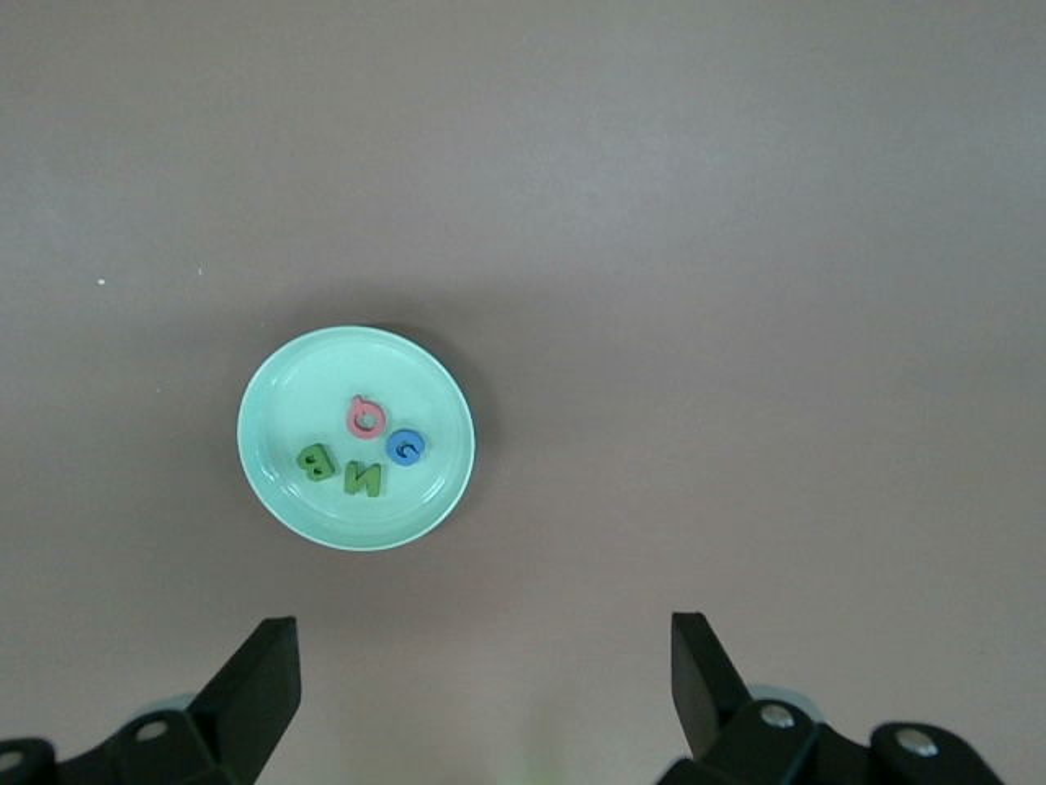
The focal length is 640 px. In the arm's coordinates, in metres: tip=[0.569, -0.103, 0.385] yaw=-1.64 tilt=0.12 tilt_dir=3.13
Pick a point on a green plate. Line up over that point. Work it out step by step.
Green plate: at (270, 411)
Spot straight below the gripper: (505, 359)
Gap right in the picture ≈ -0.201 m
Gap up in the picture ≈ -0.040 m
Picture right, in the arm's axes = (cos(yaw), sin(yaw)) = (cos(-1.64), sin(-1.64)) = (-0.069, -0.998)
Picture up, in the arm's axes = (-sin(yaw), cos(yaw)) = (0.998, -0.069)
Move = gap right × picture right + gap up × picture up = -0.201 × (-0.069, -0.998) + (-0.040) × (0.998, -0.069) = (-0.026, 0.203) m
Target = tip + move = (0.569, -0.103) + (-0.026, 0.203) = (0.543, 0.100) m
Distance to move = √((-0.026)² + 0.203²) = 0.205 m
Lined up to begin with (within 0.02 m)? 0.205 ≥ 0.02, so no
